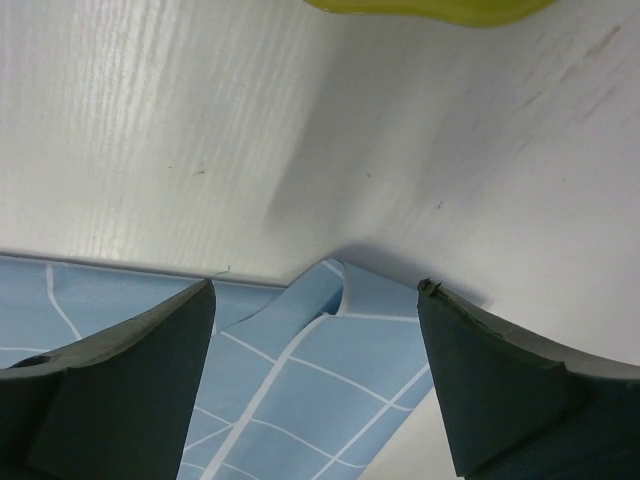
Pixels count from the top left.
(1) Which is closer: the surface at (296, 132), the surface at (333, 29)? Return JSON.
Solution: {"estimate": "surface at (333, 29)"}
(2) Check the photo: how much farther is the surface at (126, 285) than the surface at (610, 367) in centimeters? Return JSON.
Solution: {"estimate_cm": 13.7}
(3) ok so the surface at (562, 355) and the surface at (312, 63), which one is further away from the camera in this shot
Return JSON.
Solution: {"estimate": "surface at (312, 63)"}
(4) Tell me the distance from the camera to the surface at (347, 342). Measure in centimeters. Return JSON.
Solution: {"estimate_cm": 23.1}
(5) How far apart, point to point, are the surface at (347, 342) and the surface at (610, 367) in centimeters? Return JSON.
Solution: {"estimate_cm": 17.1}
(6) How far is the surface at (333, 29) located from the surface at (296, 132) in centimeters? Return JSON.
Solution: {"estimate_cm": 3.9}
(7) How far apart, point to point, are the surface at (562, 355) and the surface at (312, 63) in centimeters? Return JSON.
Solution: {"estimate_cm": 11.8}
